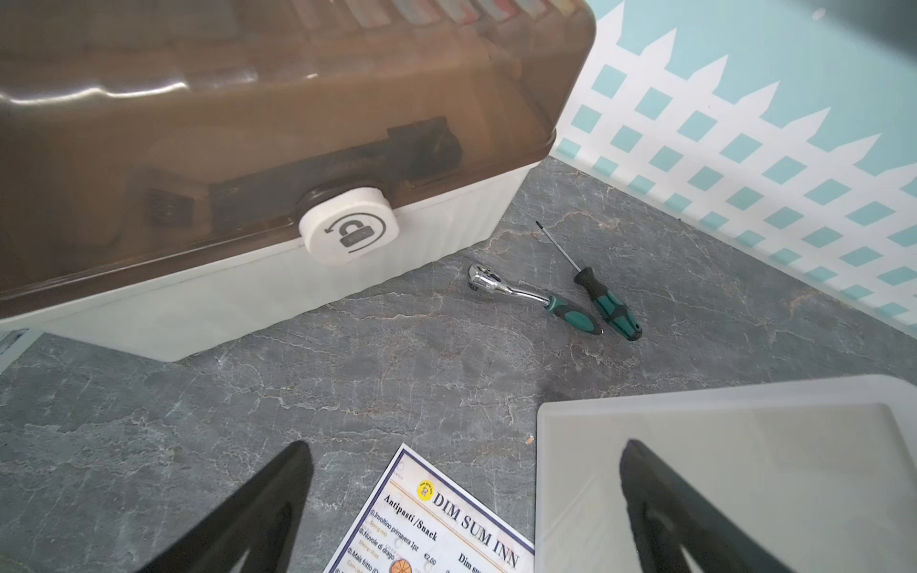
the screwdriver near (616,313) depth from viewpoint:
0.338 m
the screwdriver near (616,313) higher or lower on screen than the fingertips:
Higher
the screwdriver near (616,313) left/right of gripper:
Right
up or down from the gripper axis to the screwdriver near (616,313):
Down
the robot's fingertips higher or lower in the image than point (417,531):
Higher
